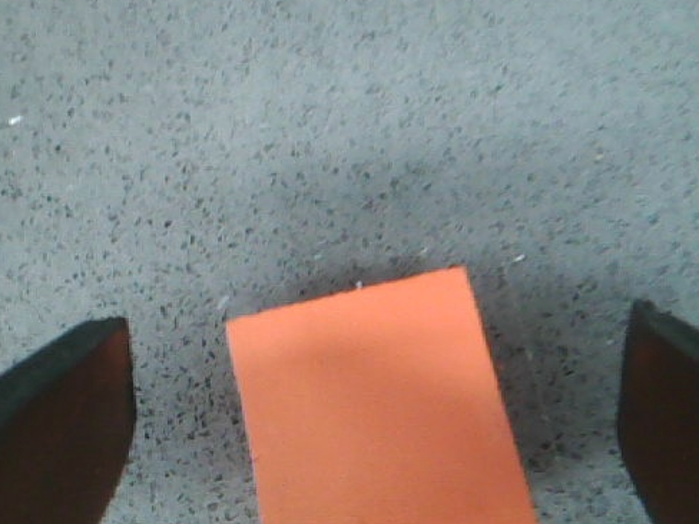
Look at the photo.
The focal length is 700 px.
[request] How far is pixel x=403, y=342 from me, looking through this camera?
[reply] I'd estimate 16.5 centimetres.
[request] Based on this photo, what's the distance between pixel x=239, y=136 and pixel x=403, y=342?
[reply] Somewhere around 11.3 centimetres.
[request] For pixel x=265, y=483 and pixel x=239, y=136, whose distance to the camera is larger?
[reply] Looks like pixel x=239, y=136.
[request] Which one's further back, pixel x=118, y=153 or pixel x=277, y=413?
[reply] That's pixel x=118, y=153.
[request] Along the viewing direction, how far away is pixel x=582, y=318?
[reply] 23.4 centimetres.
